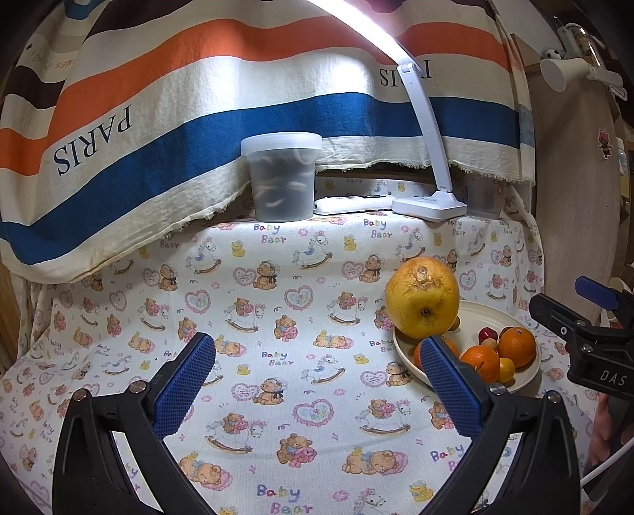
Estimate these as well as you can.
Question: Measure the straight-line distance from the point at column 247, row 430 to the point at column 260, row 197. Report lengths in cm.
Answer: ~25 cm

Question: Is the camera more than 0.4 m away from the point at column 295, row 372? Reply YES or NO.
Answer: NO

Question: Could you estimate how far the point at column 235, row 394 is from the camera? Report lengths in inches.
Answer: ~8 in

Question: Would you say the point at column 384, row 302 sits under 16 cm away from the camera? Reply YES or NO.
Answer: NO

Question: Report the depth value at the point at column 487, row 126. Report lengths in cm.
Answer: ~24 cm

